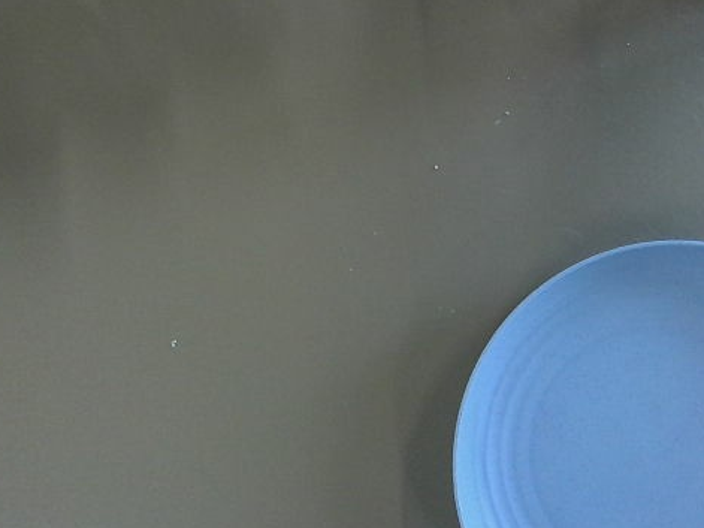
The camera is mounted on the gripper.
Tell me how far into the scene the blue plate at [652, 427] sits, measured from the camera. -> 37.7 centimeters
Tell me the distance from the camera to pixel [266, 471]. -> 37.7 centimeters
Give an estimate of the distance between pixel [207, 370] and the blue plate at [652, 427]. -> 24.2 centimeters
distance from camera to pixel [535, 99]? -> 38.6 centimeters
please estimate depth for pixel [221, 72] -> 38.4 centimeters
What distance is pixel [5, 124] from the camera at? -> 38.2 centimeters
